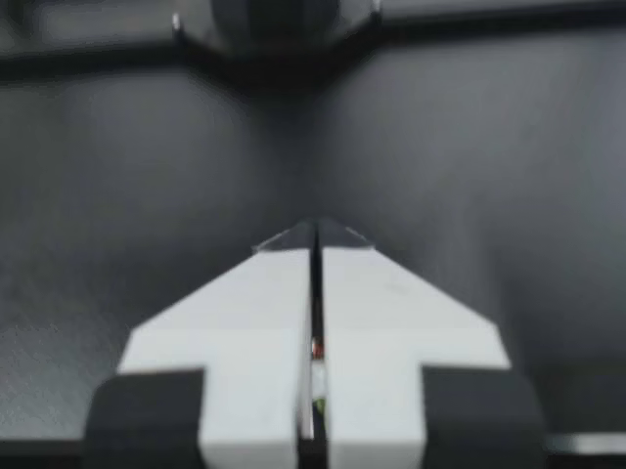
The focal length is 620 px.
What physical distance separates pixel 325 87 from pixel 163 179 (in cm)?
16.9

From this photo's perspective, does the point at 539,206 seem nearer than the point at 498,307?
No

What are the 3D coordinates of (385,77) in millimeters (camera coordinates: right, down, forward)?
(68, -148, 556)

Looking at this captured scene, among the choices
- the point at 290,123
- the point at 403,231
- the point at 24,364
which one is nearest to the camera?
the point at 24,364

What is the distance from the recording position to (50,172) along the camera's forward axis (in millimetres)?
492

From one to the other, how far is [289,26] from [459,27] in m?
0.167

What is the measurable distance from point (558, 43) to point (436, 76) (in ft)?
0.420

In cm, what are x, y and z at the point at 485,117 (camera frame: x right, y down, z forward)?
(14.4, -10.3, 51.0)

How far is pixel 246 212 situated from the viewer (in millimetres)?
450

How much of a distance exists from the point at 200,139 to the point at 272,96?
0.260ft

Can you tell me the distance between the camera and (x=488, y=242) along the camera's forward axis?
1.374 ft

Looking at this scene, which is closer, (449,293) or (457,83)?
(449,293)

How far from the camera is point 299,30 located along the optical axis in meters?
0.585

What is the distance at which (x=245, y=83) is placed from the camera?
1.835 feet

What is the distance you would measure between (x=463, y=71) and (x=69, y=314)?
386 mm

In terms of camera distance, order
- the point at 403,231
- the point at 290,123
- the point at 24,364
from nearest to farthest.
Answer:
the point at 24,364
the point at 403,231
the point at 290,123

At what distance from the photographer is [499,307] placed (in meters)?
0.384

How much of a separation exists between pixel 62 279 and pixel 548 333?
312 millimetres

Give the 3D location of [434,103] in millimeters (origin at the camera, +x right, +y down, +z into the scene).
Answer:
(105, -119, 527)

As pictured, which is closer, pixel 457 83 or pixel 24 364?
pixel 24 364

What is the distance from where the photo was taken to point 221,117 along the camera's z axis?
52.8cm

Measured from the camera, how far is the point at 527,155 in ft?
1.560

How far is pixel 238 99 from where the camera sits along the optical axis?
1.787 ft
